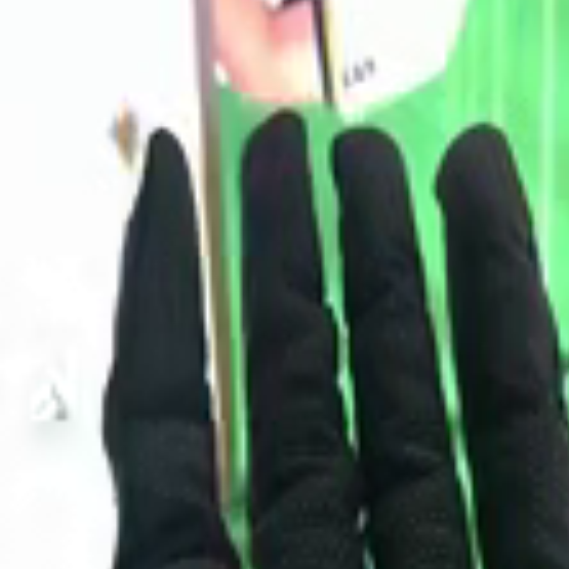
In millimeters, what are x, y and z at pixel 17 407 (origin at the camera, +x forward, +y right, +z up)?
(264, -112, -30)

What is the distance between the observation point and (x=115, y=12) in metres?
0.366

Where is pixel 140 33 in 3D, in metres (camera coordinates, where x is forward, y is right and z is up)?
(0.404, -0.092, 0.093)

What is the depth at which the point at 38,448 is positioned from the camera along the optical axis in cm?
27.7

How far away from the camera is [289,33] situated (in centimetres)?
91.4

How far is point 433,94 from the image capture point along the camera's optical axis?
137.9 centimetres

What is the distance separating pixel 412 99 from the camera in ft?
4.560

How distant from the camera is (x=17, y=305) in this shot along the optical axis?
0.874 feet

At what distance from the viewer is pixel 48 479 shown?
0.929 ft

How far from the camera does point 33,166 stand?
28.0cm

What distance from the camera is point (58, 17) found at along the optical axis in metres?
0.306

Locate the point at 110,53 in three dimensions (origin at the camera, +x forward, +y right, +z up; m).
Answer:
(0.359, -0.099, 0.075)
